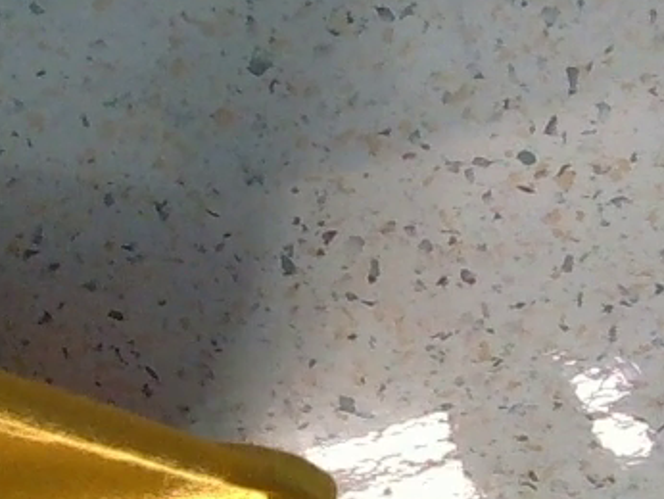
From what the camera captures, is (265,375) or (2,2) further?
(265,375)

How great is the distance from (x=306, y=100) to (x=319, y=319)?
0.04m

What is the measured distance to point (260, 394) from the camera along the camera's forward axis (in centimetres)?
14.8

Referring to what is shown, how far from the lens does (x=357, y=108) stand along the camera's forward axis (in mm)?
134

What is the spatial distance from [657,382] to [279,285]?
0.08 meters

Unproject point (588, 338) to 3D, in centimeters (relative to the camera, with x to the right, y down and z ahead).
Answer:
(5.0, 1.7, 14.8)

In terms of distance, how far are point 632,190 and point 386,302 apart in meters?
0.05

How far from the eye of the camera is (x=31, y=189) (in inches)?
5.34

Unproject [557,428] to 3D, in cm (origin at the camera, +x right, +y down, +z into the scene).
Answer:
(4.6, 3.6, 15.3)

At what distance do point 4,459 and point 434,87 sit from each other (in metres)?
0.10

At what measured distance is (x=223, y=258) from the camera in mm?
141

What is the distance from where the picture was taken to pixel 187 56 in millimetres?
131

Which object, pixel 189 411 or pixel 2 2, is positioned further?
pixel 189 411

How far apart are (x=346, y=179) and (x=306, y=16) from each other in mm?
29

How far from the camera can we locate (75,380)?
0.15m

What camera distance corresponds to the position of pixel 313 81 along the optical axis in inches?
5.22

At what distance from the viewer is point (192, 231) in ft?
0.46

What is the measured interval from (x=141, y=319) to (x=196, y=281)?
1.3 centimetres

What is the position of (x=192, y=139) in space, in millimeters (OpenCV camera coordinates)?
(-25, -20, 134)

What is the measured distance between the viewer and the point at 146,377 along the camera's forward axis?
0.15 meters
